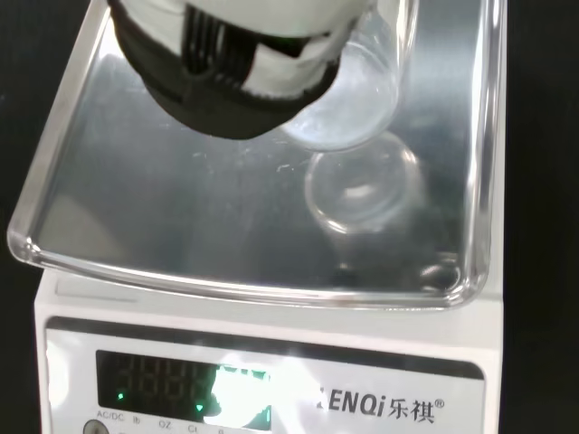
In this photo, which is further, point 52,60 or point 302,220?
point 52,60

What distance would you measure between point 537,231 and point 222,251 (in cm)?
14.6

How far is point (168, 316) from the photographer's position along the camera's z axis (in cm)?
22.5

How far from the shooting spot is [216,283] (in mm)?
207

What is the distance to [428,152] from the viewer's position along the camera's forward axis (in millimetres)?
213

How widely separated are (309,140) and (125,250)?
3.43 inches

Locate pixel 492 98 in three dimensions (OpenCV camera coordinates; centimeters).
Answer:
(7.5, -4.5, 20.9)

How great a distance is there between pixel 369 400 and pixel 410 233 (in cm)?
6.4

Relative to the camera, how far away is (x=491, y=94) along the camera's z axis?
8.27 inches

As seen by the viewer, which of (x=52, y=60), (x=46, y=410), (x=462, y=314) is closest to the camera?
(x=462, y=314)

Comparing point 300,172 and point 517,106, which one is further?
point 517,106

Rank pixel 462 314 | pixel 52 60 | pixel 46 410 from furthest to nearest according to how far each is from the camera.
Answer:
pixel 52 60
pixel 46 410
pixel 462 314

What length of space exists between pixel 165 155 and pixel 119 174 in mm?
21

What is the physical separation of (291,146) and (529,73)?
0.430 feet

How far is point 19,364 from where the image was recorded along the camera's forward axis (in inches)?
10.08

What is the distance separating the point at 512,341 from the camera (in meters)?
0.25

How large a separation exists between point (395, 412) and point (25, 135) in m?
0.23

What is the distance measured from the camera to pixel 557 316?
0.804 ft

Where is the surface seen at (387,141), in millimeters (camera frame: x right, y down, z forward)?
(38, -30, 220)

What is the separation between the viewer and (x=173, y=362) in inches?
8.95

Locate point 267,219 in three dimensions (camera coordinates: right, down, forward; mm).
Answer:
(-10, 1, 219)

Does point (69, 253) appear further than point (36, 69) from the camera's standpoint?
No

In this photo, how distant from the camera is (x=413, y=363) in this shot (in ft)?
0.66
